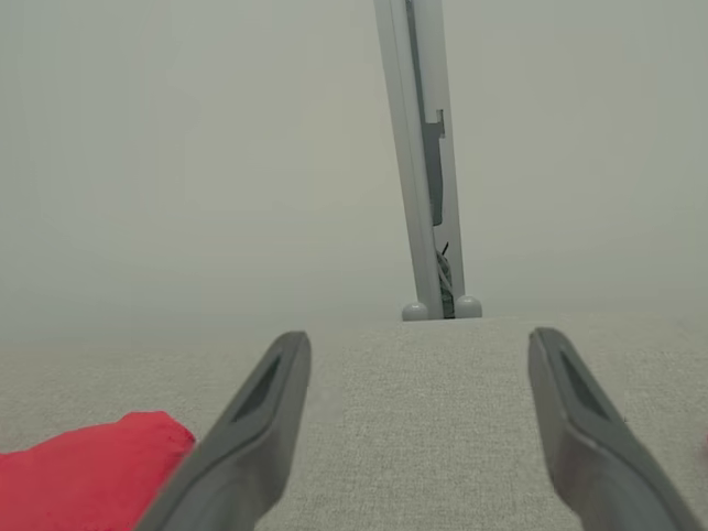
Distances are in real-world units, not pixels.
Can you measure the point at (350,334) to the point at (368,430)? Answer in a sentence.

The Euclidean distance from the point at (350,334) to the point at (368,430) measures 14.5 cm.

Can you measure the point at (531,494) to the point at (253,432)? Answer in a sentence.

The Euclidean distance from the point at (531,494) to the point at (253,432) measures 23.3 cm.

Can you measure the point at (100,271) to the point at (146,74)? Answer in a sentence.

The Euclidean distance from the point at (100,271) to the point at (146,74) measures 30.5 cm.

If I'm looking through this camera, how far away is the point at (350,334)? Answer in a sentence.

Seen from the camera, the point at (350,334) lies at a depth of 47.7 cm.

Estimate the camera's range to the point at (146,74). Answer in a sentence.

The point at (146,74) lies at roughly 73.9 cm from the camera.

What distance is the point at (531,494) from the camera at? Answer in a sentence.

The z-distance from the camera to the point at (531,494) is 26.8 cm.

